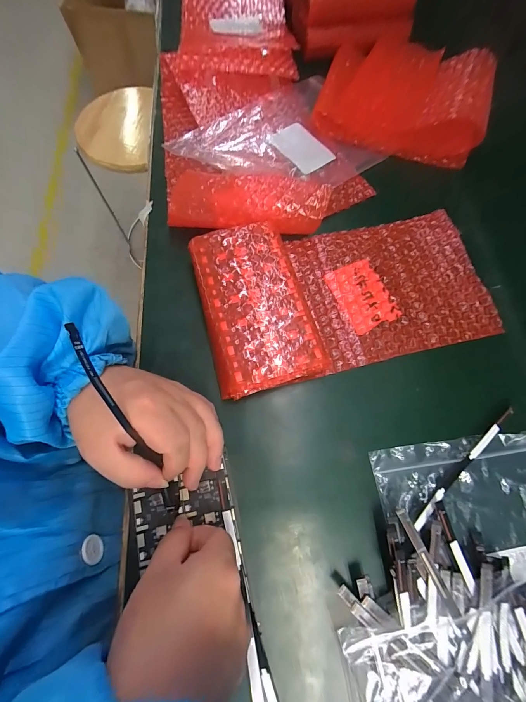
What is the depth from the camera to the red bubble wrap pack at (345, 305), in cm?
27.1
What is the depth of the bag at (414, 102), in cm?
35.6
